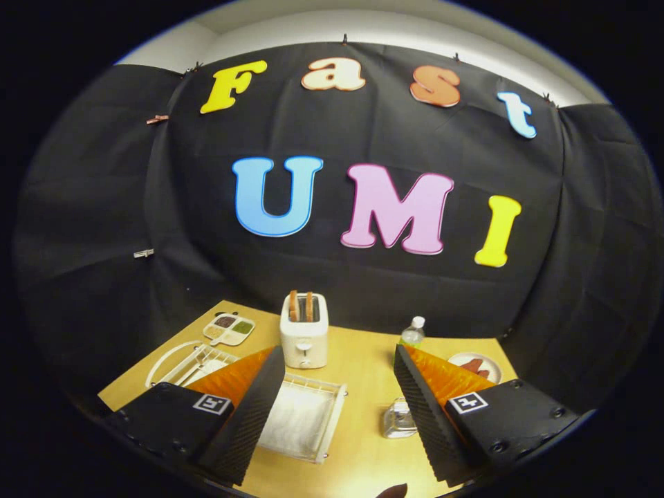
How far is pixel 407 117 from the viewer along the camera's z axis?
61.6 cm

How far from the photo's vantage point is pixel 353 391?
461 mm

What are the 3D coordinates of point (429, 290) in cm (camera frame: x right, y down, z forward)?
(35.1, 17.2, 75.5)

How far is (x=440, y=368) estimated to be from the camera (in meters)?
0.100

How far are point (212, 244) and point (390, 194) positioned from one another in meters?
0.700

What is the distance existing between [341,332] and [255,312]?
32.5 centimetres

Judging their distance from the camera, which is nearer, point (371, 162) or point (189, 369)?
point (189, 369)

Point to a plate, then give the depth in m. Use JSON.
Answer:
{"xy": [492, 370], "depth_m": 0.466}

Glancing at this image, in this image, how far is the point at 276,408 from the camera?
373mm

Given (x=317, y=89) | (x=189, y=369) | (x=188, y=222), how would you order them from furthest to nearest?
(x=188, y=222) > (x=317, y=89) > (x=189, y=369)

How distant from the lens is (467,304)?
751 mm

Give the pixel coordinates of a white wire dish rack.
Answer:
(194,361)

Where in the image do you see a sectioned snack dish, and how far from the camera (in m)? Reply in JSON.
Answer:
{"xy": [229, 328], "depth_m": 0.643}

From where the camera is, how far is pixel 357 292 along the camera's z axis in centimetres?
78.9

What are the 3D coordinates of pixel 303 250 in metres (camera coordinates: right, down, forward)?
(-0.096, 0.004, 0.775)

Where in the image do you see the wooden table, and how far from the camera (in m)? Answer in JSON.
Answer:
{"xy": [366, 366], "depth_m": 0.553}

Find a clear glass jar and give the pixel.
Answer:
(398, 418)

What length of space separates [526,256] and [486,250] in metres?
0.220

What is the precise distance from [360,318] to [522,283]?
719 millimetres

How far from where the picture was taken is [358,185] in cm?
69.7

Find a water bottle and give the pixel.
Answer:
[412, 332]

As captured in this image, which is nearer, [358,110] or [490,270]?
[358,110]

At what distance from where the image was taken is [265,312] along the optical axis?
0.785 metres
